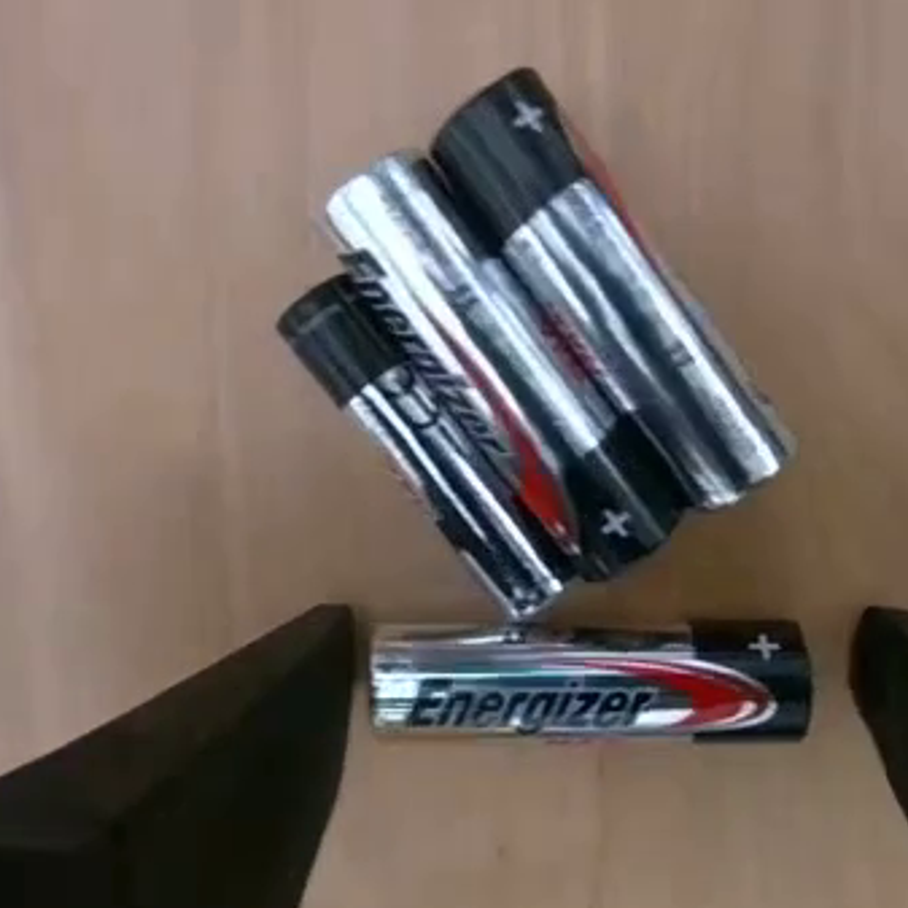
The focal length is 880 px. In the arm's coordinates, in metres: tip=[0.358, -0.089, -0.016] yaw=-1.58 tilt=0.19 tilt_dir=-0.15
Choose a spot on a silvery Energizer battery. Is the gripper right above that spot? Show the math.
Silvery Energizer battery: pixel (583, 707)
Spot straight below the gripper: (629, 645)
Error right in the picture: about -0.007 m
Error up in the picture: about -0.002 m
Picture right, in the arm's axes = (cos(yaw), sin(yaw)) = (cos(-1.58), sin(-1.58)) = (-0.009, -1.000)
Picture up, in the arm's axes = (-sin(yaw), cos(yaw)) = (1.000, -0.009)
Move = error right * picture right + error up * picture up = -0.007 * (-0.009, -1.000) + (-0.002) * (1.000, -0.009) = (-0.002, 0.007) m
Target = tip + move = (0.358, -0.089) + (-0.002, 0.007) = (0.356, -0.082) m
Length of the move = sqrt((-0.002)^2 + 0.007^2) = 0.007 m
Lined up (within 0.02 m)? 0.007 < 0.02, so yes
